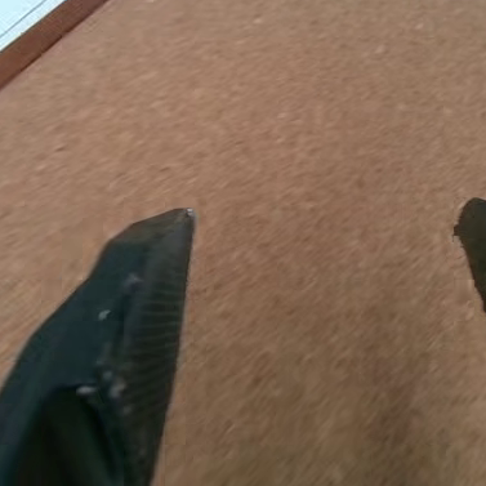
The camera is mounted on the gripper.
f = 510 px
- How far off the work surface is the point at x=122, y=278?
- 9.4 cm.
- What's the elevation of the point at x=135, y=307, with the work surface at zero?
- 9.4 cm.
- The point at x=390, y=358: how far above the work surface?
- 0.0 cm.
